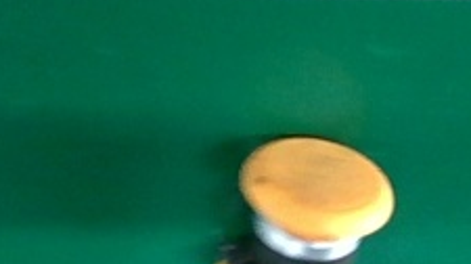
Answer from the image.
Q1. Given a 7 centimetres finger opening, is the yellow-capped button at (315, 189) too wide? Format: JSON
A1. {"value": false}

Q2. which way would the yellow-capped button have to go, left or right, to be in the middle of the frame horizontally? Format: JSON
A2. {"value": "left"}

